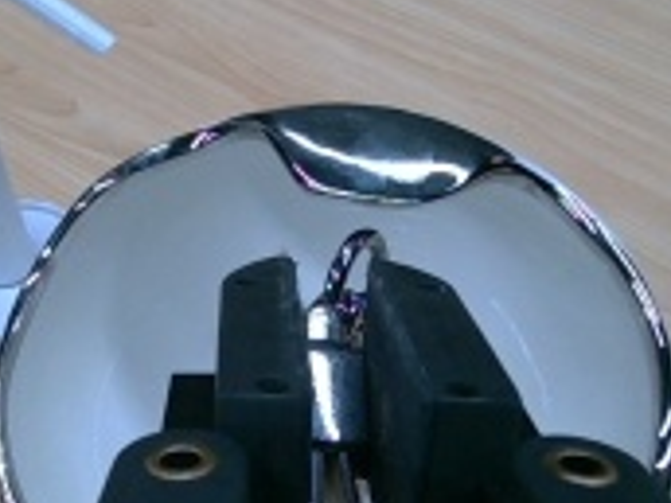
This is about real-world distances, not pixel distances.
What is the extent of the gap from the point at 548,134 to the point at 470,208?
0.19 metres

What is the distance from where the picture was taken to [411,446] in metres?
0.08

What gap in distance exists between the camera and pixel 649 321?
159mm

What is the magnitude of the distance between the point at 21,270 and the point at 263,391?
8.33 inches

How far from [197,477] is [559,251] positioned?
0.397 ft

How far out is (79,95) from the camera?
0.36 metres

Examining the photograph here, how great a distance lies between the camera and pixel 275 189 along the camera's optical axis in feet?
0.59

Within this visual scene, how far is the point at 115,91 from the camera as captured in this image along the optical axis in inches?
14.08

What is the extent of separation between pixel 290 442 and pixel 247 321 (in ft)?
0.06

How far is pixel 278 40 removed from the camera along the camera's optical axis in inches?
15.05

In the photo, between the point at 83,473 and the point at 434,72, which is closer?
the point at 83,473

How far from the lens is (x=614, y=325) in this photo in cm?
16.8

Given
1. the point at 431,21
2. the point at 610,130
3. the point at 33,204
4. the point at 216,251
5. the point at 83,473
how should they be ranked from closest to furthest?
the point at 83,473 < the point at 216,251 < the point at 33,204 < the point at 610,130 < the point at 431,21

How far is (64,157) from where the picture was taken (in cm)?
33.1

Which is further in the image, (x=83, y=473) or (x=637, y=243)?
(x=637, y=243)

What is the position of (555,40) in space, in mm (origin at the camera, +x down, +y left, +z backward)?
(-91, -95, -385)

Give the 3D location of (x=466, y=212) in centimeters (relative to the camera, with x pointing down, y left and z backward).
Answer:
(-0.7, -2.5, -17.1)

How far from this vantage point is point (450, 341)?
0.09 m

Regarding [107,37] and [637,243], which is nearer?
[107,37]

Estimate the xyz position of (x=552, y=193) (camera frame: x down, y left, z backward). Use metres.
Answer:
(-0.011, -0.041, -0.170)

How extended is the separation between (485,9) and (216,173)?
25.3 centimetres

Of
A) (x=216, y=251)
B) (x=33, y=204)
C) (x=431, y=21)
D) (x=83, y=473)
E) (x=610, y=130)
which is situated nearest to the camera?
(x=83, y=473)
